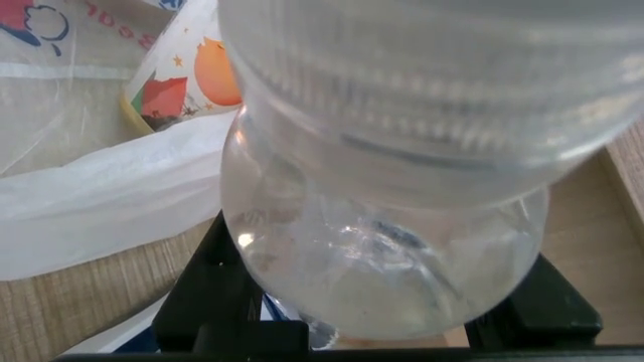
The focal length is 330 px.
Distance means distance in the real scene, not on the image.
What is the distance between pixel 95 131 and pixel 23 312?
0.109 meters

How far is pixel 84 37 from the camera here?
22.7cm

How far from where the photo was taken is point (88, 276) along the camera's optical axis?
0.606 ft

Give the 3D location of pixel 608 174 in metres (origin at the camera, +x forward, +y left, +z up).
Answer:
(0.214, -0.188, 0.003)

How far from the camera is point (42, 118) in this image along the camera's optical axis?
0.193 m

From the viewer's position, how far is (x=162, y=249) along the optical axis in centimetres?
21.9

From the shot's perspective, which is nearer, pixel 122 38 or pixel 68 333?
pixel 68 333

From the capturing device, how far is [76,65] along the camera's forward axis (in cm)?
21.7

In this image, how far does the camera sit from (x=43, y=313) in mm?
167

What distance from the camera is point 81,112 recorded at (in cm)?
20.9

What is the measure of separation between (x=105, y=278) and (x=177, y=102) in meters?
0.112

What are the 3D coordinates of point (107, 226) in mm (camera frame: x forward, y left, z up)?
(143, 93, -21)

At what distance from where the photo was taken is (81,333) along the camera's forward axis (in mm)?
175

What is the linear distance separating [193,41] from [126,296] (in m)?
0.152

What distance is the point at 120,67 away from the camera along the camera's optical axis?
9.39 inches

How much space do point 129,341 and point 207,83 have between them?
142 millimetres

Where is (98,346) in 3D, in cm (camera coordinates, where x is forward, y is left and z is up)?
(16.2, 11.0, -8.3)

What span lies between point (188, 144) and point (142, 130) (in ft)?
0.341
